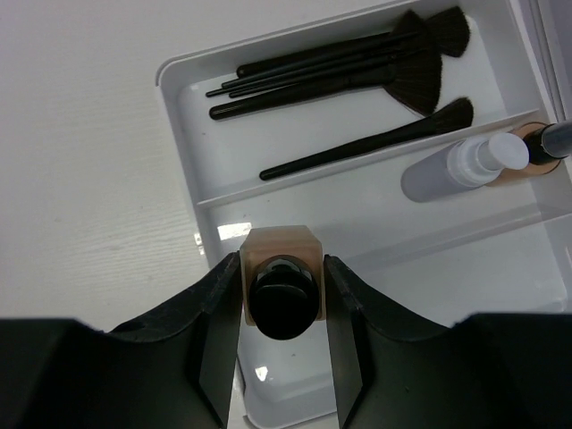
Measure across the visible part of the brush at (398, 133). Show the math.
Actual size ≈ 17.4 cm
Endpoints: (263, 179), (472, 109)
Size in pixels = √((472 - 263)² + (179 - 109)²) = 220 px
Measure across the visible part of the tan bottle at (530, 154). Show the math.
Actual size ≈ 3.4 cm
Endpoints: (523, 126), (535, 175)
Size in pixels = √((535 - 523)² + (175 - 126)²) = 50 px
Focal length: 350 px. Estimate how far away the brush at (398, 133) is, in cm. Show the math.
Depth = focal length · actual size / size in pixels = 350 · 17.4 / 220 = 27.7 cm
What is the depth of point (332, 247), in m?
0.274
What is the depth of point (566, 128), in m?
0.196
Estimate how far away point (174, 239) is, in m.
0.276
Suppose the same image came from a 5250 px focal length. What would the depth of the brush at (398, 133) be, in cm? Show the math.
Depth = focal length · actual size / size in pixels = 5250 · 17.4 / 220 = 415.2 cm
